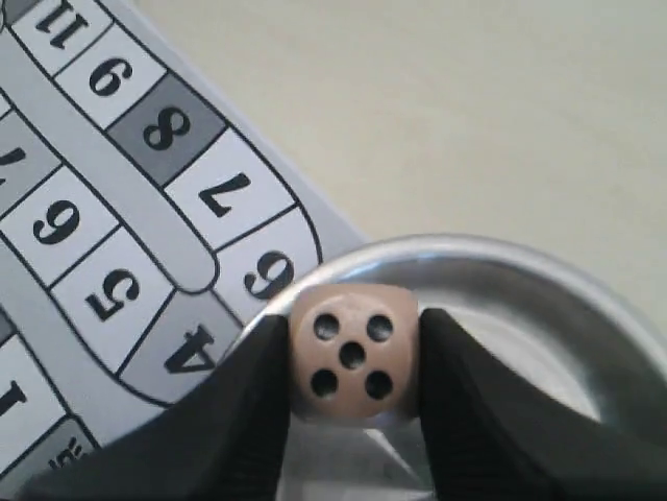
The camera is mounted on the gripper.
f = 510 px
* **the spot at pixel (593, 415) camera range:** 20.4 centimetres
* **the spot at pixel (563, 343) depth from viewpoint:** 20.6 centimetres
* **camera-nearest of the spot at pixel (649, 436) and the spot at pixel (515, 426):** the spot at pixel (515, 426)
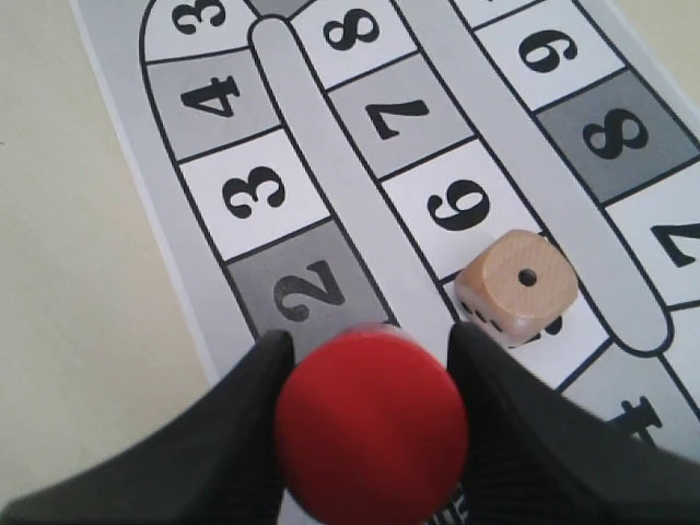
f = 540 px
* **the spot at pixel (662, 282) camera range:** 19.5 centimetres
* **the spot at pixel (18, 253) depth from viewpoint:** 20.7 centimetres
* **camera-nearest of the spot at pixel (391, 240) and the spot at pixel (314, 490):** the spot at pixel (314, 490)
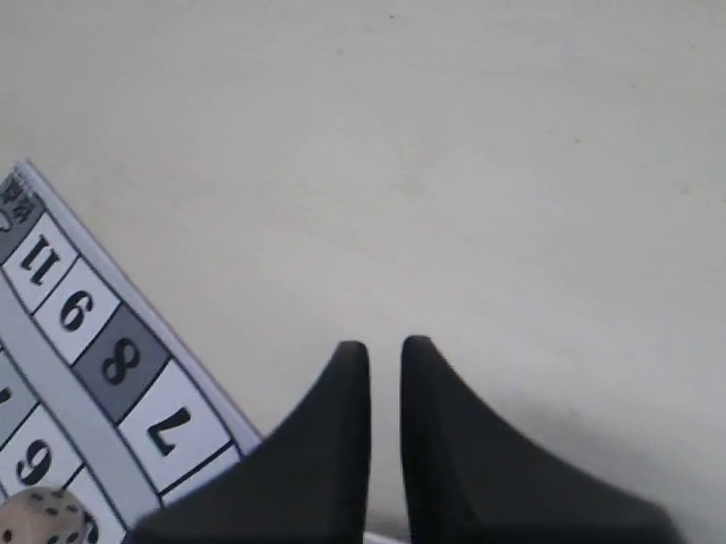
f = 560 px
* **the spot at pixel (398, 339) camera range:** 23.7 centimetres
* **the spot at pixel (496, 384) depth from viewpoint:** 21.8 centimetres
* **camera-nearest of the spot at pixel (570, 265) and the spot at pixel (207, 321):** the spot at pixel (570, 265)
